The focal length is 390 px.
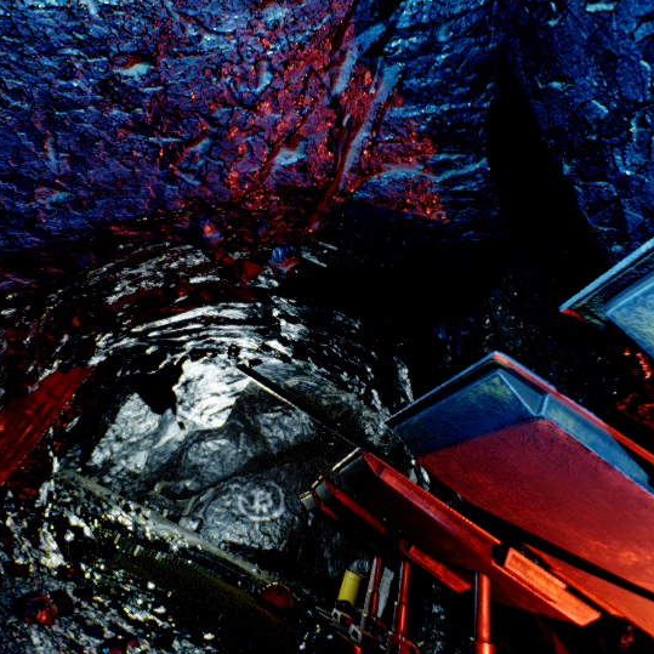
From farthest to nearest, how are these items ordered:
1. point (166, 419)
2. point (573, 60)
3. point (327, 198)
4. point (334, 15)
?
point (166, 419), point (327, 198), point (334, 15), point (573, 60)

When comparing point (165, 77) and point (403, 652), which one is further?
point (403, 652)

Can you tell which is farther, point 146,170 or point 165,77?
point 146,170

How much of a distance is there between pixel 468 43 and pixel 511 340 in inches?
87.6

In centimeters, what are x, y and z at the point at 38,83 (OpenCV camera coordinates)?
(-116, -98, 152)

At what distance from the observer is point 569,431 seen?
2.15m

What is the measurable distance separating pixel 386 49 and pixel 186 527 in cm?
1539

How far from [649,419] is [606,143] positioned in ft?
5.04

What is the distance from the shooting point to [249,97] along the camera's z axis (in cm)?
180

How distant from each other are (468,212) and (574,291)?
0.78 m

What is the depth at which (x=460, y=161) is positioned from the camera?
2.32 m

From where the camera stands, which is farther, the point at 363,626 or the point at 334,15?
the point at 363,626

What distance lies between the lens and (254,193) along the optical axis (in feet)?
6.99

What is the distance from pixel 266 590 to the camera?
8.53 meters

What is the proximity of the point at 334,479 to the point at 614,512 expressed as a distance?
597 inches

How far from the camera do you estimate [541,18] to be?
1.31m

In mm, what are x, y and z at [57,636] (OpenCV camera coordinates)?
(-1784, 2045, 2515)

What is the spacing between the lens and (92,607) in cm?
340

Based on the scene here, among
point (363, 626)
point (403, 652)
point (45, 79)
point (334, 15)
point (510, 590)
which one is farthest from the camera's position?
point (363, 626)

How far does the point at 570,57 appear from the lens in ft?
4.23

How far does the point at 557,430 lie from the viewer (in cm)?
218

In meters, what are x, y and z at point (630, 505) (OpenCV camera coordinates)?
(1.72, 1.02, 2.27)

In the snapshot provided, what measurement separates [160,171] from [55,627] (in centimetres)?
310
